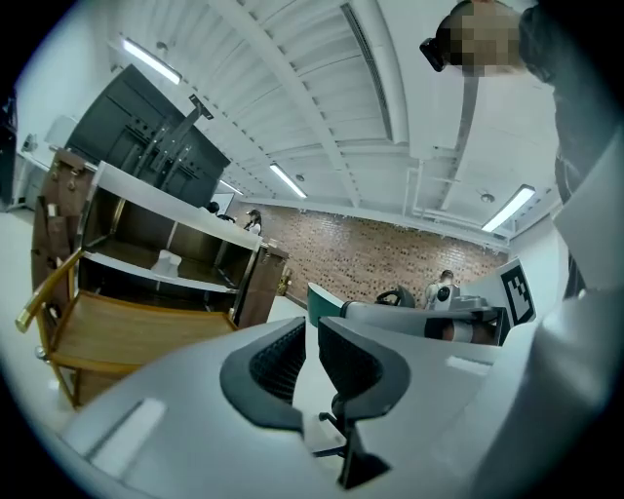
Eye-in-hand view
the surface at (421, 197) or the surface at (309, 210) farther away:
the surface at (309, 210)
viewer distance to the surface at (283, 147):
2.62 m
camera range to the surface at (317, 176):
3.29 m
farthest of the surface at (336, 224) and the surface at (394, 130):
the surface at (336, 224)
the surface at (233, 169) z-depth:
4.16 m
